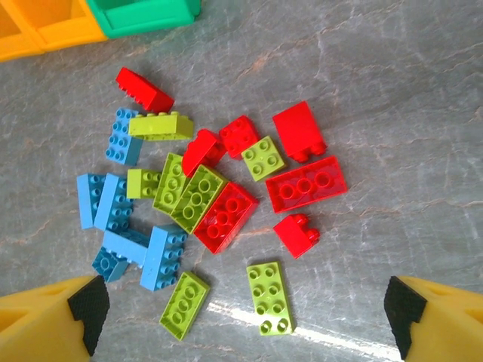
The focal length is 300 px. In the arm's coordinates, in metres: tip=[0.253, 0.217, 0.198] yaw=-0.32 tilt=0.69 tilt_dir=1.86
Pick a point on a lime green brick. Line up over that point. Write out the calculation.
Lime green brick: at (262, 157)
Where the gripper would land: (334, 236)
Gap right in the picture ≈ -0.059 m
Gap up in the picture ≈ 0.071 m
Picture right, in the arm's axes = (cos(yaw), sin(yaw)) = (cos(-0.32), sin(-0.32)) = (0.949, -0.315)
Picture up, in the arm's axes = (-sin(yaw), cos(yaw)) = (0.315, 0.949)
Move = gap right × picture right + gap up × picture up = -0.059 × (0.949, -0.315) + 0.071 × (0.315, 0.949) = (-0.034, 0.086) m
Target = tip + move = (0.253, 0.217) + (-0.034, 0.086) = (0.219, 0.303) m
Length of the move = √((-0.034)² + 0.086²) = 0.092 m
Lined up before the move (within 0.02 m)? 0.092 ≥ 0.02, so no
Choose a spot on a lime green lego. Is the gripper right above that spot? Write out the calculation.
Lime green lego: at (270, 301)
Where the gripper would land: (334, 236)
Gap right in the picture ≈ -0.057 m
Gap up in the picture ≈ -0.060 m
Picture right, in the arm's axes = (cos(yaw), sin(yaw)) = (cos(-0.32), sin(-0.32)) = (0.949, -0.315)
Picture up, in the arm's axes = (-sin(yaw), cos(yaw)) = (0.315, 0.949)
Move = gap right × picture right + gap up × picture up = -0.057 × (0.949, -0.315) + (-0.060) × (0.315, 0.949) = (-0.073, -0.039) m
Target = tip + move = (0.253, 0.217) + (-0.073, -0.039) = (0.180, 0.178) m
Length of the move = √((-0.073)² + (-0.039)²) = 0.083 m
Lined up (within 0.02 m)? 0.083 ≥ 0.02, so no
